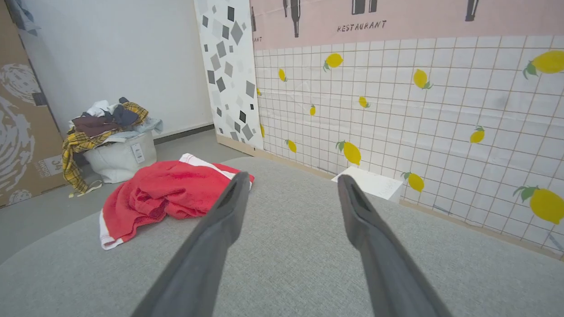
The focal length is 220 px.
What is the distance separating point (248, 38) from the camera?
1.11 m

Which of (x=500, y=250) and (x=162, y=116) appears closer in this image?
(x=500, y=250)

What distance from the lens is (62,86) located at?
1.31m

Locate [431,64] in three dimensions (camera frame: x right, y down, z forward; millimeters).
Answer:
(436, -272, 637)

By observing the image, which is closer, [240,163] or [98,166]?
[240,163]

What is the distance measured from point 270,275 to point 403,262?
20.2 cm

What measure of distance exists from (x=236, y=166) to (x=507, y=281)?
45.9 centimetres

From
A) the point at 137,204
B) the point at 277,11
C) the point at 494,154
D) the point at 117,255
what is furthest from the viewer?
the point at 277,11

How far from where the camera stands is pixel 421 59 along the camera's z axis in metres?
0.65

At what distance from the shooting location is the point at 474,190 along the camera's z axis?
66.0cm

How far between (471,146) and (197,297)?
2.666 ft

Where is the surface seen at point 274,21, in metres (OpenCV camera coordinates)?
(-0.029, -0.596, 0.967)

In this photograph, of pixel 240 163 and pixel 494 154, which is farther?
pixel 494 154

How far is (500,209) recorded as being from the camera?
626 millimetres

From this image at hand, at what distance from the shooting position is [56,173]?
1215 mm

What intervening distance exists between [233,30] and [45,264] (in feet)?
3.91

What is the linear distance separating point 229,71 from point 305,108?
1.885 feet

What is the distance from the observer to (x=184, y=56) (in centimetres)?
172.3

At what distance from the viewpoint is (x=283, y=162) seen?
123.9 centimetres

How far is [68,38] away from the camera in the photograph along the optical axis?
1.26 metres

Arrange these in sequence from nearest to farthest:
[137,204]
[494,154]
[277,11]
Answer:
[137,204], [494,154], [277,11]

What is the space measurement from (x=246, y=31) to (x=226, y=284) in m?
1.16

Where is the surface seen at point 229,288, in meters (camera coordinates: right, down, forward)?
(-0.053, 0.133, 0.227)
